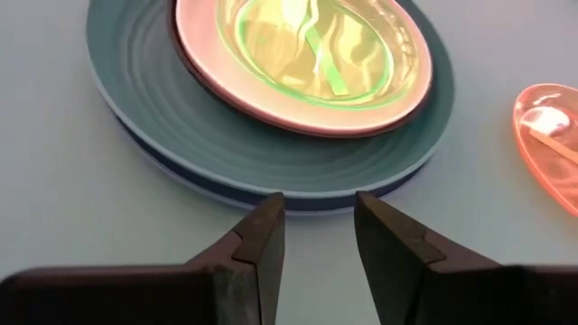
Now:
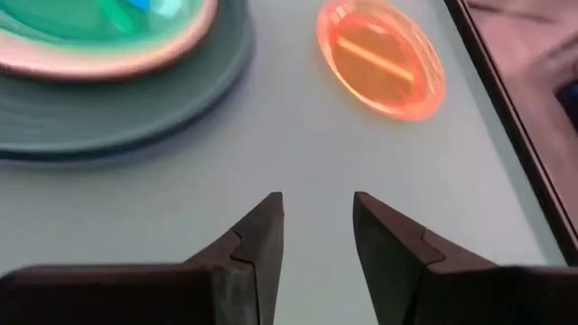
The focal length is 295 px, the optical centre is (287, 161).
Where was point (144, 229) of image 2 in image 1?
[310, 302]
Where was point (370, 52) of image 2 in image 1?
[574, 150]
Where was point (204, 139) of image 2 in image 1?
hidden
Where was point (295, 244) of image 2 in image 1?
out of view
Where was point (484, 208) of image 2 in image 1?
out of view
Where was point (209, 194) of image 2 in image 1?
hidden
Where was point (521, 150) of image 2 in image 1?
out of view
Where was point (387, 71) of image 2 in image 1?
out of view
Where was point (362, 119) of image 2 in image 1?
[568, 232]
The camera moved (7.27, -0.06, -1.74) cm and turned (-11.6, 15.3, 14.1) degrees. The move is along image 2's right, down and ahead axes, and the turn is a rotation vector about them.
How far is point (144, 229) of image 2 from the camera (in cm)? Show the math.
Same point in image 1: (310, 302)
Lens distortion: small
With the camera's turn undone = (310, 302) rotated by (11.6, -15.3, -14.1) degrees = (257, 235)
Disparity in x = 257 - 144 = 113 px
Pixels from centre = 257 - 287 = -30 px
Depth = (focal length · move right - pixels from centre · move ahead) / disparity = (295 · 7.27 - (-30) · (-1.74)) / 113 = (2144.65 - 52.2) / 113 = 2092.45 / 113 = 18.5 cm
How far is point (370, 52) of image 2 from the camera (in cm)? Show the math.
Same point in image 1: (574, 150)
Lens distortion: small
With the camera's turn undone = (574, 150) rotated by (11.6, -15.3, -14.1) degrees = (443, 45)
Disparity in x = 443 - 370 = 73 px
Pixels from centre = 443 - 287 = 156 px
Depth = (focal length · move right - pixels from centre · move ahead) / disparity = (295 · 7.27 - 156 · (-1.74)) / 73 = (2144.65 - (-271.44)) / 73 = 2416.09 / 73 = 33.1 cm
